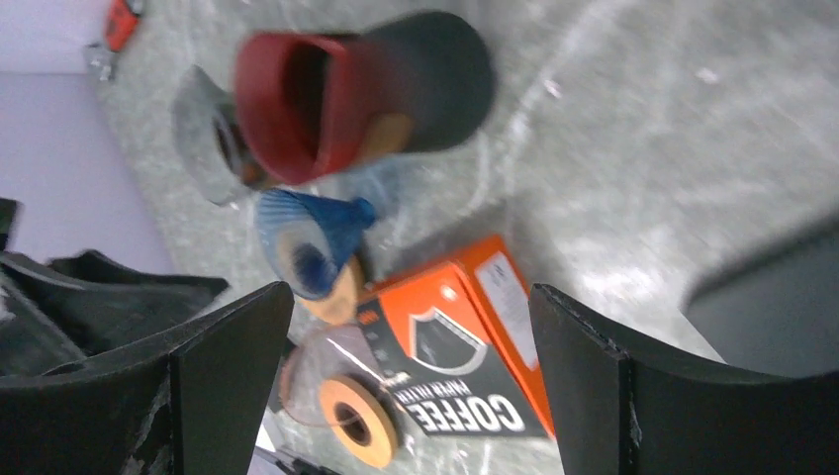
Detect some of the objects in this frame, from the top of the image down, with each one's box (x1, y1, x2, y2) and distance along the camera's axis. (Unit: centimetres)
1. red and black container: [234, 11, 496, 185]; 22.4 cm
2. red object: [234, 33, 404, 185]; 22.3 cm
3. blue plastic funnel: [255, 189, 376, 300]; 33.7 cm
4. orange tape roll: [320, 375, 398, 468]; 51.4 cm

